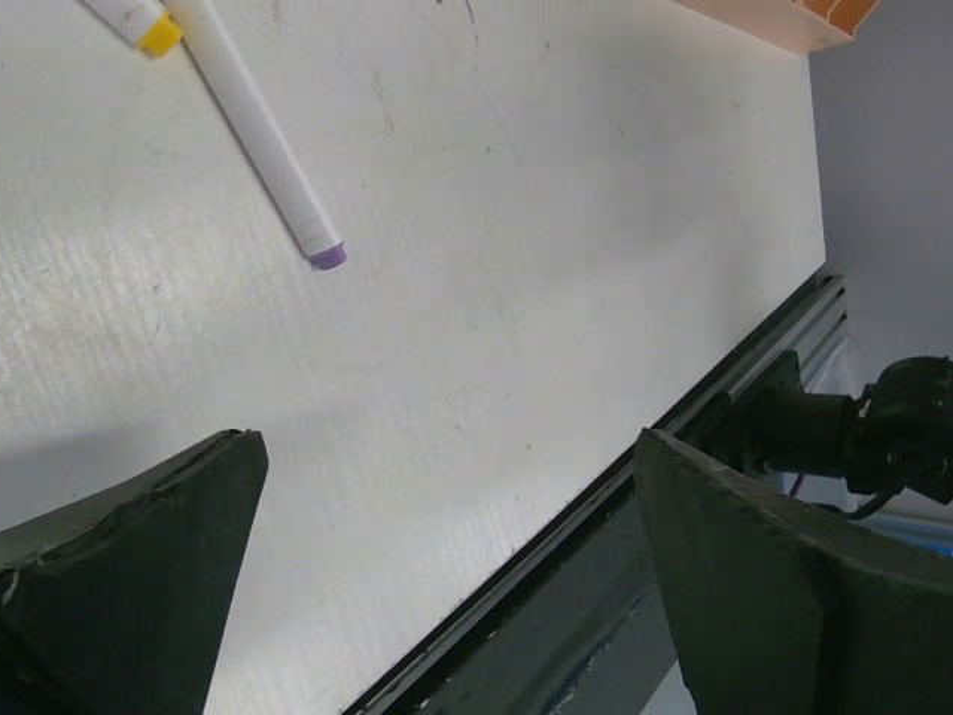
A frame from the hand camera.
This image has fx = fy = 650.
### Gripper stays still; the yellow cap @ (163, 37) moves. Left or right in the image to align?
right

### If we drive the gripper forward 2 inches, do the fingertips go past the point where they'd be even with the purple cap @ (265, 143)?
No.

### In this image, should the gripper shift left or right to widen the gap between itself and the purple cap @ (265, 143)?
right

